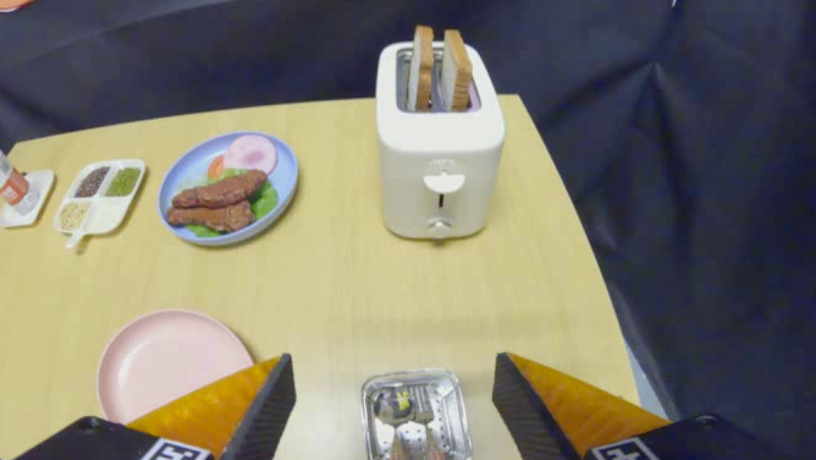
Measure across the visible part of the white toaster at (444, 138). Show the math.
Real size ≈ 11.3 cm
Edge pixels: (378, 142), (504, 136)
Size in the image = sqrt((504 - 378)^2 + (142 - 136)^2) = 126 px
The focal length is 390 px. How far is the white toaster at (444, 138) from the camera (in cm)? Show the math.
Depth = focal length * real size / size in the image = 390 * 11.3 / 126 = 35.0 cm
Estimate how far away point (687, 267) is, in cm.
66.3
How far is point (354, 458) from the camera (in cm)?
27.7
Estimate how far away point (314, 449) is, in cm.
28.1
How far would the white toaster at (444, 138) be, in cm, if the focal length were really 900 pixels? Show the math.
Depth = focal length * real size / size in the image = 900 * 11.3 / 126 = 80.7 cm
